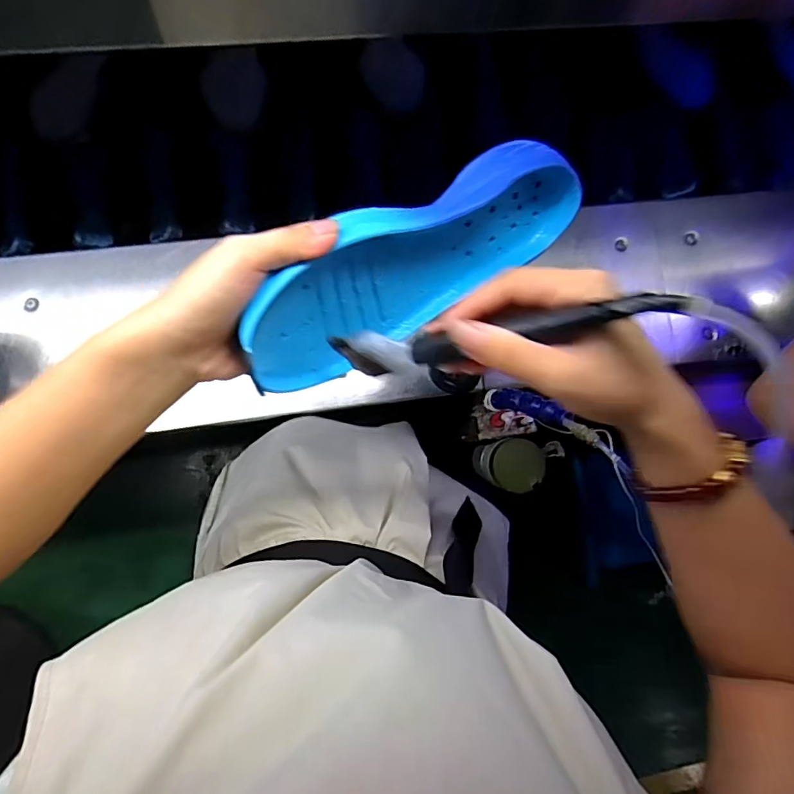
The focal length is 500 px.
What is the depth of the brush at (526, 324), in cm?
24.7
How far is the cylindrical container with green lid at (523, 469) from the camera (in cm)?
74.1
